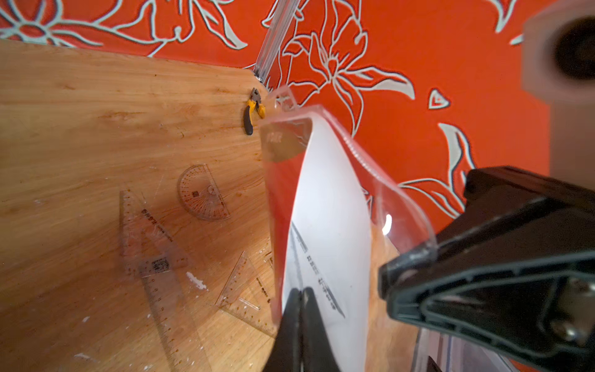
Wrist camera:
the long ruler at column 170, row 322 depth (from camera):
0.214 metres
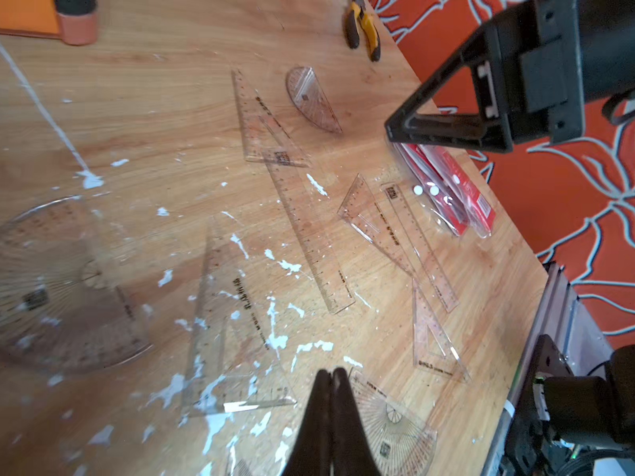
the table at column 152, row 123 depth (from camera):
0.213 metres
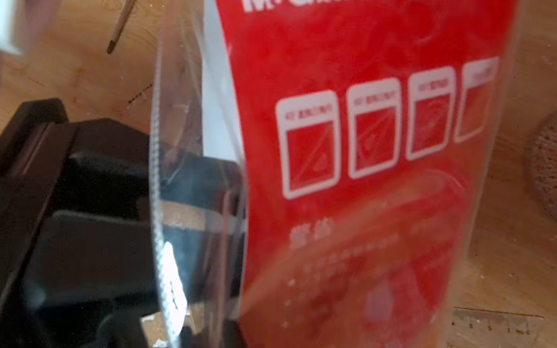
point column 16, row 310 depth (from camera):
0.090 metres
